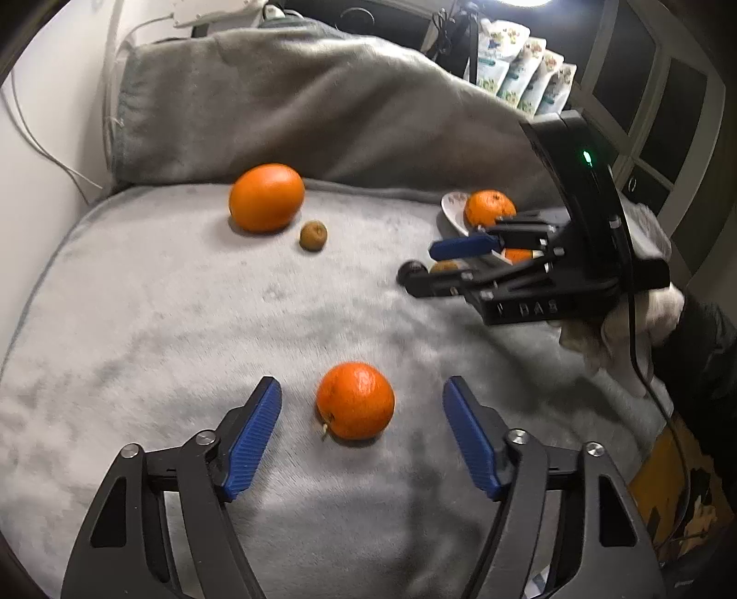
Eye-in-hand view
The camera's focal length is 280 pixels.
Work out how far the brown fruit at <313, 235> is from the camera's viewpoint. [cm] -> 23.7cm
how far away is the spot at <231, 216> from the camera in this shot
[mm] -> 254mm
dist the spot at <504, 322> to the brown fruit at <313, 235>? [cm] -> 16.9cm
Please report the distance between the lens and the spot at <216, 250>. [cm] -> 21.6cm
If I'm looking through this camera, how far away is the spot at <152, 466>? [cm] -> 6.0cm
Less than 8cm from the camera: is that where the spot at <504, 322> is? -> No
